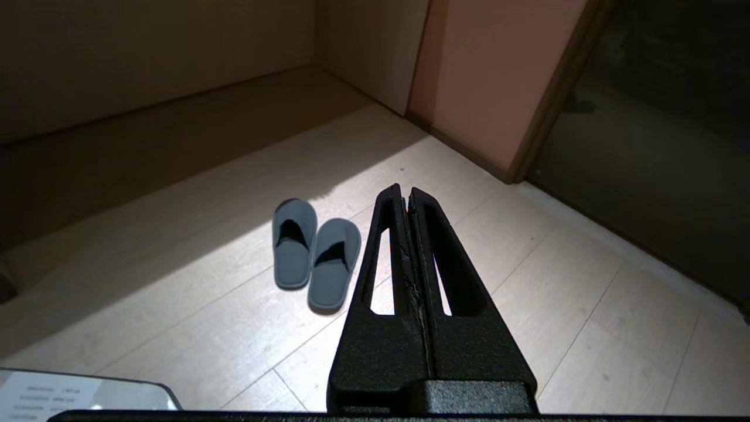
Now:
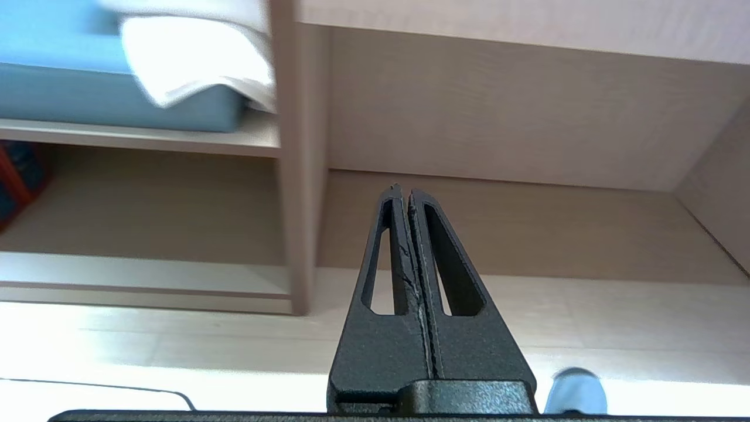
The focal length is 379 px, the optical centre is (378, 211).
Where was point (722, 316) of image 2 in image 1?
[583, 227]
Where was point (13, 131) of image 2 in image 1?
out of view
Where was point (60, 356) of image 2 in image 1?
out of view
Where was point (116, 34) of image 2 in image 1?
out of view
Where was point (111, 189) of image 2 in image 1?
out of view
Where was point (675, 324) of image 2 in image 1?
[550, 241]
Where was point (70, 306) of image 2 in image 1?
out of view
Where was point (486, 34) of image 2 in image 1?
out of view
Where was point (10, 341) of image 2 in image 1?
out of view
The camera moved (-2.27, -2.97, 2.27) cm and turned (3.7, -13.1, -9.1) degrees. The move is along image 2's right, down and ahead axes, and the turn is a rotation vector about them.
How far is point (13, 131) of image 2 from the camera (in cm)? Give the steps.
Match in image 1: out of view, so can't triangulate
Depth by eye ≈ 52.0 cm
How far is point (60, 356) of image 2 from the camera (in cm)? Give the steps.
Match in image 1: out of view, so can't triangulate
Depth by eye ≈ 71.2 cm
